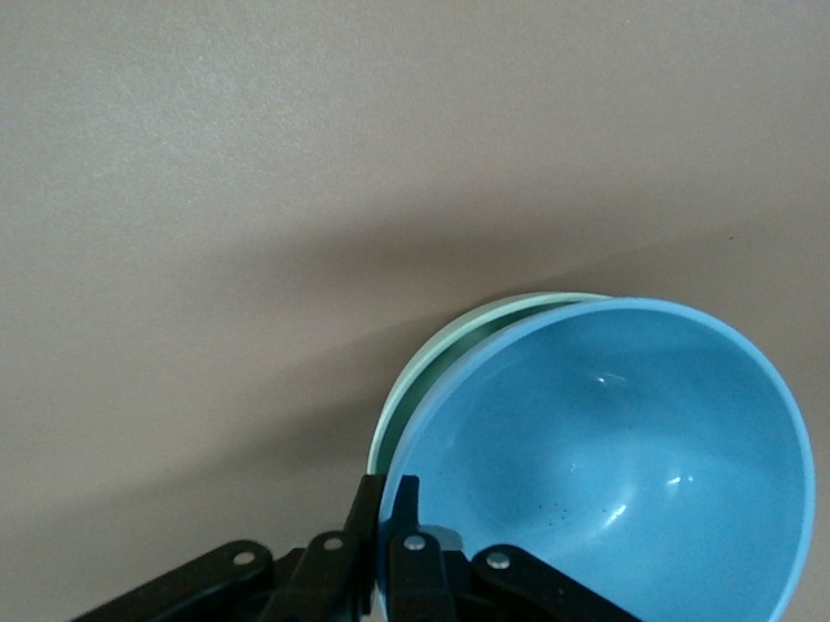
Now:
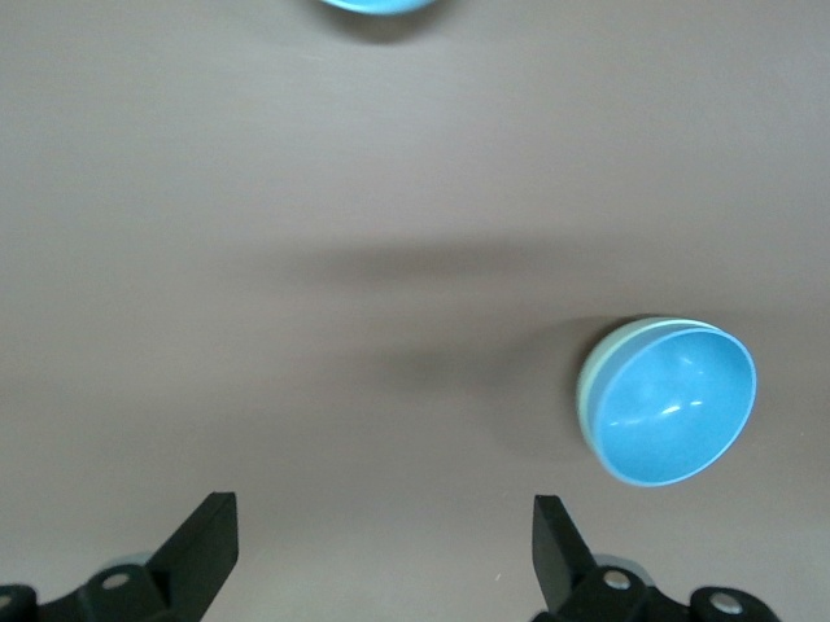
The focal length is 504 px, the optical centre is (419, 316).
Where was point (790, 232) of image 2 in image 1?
[712, 77]
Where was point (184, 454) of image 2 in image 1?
out of view
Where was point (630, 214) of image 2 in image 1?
[387, 115]
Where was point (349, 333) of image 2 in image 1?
out of view
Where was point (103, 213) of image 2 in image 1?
out of view
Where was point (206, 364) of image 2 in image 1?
out of view
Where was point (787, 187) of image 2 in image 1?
out of view
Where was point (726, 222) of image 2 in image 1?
[585, 85]
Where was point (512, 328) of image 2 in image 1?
[241, 392]
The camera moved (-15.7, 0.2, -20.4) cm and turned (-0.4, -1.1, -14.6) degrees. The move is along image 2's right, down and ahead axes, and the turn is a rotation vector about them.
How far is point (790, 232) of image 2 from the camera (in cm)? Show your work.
Same point in image 1: (712, 77)
Lens distortion: small
Corrected for the turn = (712, 77) rotated by (0.4, 1.1, 14.6) degrees = (778, 154)
Disparity in y = 154 - 232 = -78 px
Pixels from centre = 154 - 316 = -162 px
Depth = (focal length * move down - pixels from centre * move ahead) / disparity = (504 * 0.2 - (-162) * (-20.4)) / (-78) = (100.8 - 3304.8) / (-78) = -3204 / (-78) = 41.1 cm
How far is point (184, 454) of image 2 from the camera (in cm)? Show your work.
Same point in image 1: out of view, so can't triangulate
Estimated depth ~ 43.8 cm
